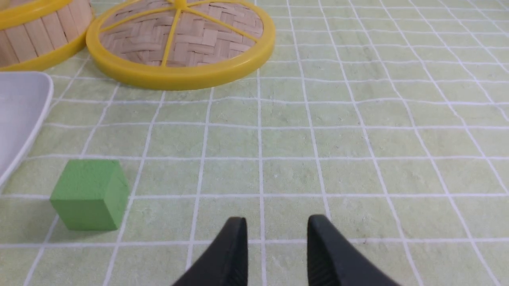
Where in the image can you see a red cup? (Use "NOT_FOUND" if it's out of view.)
NOT_FOUND
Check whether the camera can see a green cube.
Yes.
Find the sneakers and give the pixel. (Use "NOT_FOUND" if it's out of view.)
NOT_FOUND
